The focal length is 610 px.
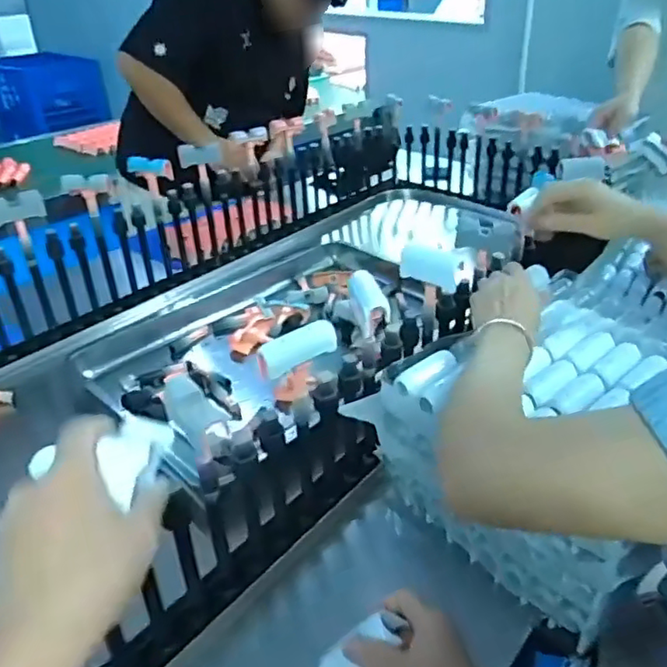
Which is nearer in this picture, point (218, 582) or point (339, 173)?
point (218, 582)

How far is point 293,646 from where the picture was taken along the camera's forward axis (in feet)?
2.211

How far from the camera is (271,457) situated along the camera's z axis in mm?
607

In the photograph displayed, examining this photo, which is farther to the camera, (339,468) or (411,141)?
(411,141)

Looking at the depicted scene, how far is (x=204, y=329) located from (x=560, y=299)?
0.576 m

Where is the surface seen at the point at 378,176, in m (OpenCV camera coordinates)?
(0.114, -0.394, 1.504)

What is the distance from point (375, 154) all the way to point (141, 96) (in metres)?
0.559

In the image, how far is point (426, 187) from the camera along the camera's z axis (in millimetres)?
1537

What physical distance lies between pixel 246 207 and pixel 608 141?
704 millimetres

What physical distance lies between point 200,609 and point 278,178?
2.969 ft

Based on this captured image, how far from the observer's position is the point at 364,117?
138.9cm

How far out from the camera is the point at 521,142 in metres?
1.325

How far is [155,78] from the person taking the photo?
1.362 m

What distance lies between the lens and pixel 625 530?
39.0 centimetres

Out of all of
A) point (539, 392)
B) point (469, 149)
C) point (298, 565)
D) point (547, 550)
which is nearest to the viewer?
point (547, 550)

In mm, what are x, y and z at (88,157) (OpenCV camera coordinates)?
(-870, -632, 2211)

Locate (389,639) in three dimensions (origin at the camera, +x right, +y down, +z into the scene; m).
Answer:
(0.046, 0.243, 0.499)

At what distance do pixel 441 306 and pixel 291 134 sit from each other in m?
0.665

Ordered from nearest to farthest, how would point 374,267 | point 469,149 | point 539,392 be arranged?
point 539,392
point 374,267
point 469,149

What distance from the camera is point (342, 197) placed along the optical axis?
4.897 ft

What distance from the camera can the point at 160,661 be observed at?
576mm

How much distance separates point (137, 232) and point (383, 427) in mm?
643

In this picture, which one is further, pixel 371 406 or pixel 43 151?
pixel 43 151
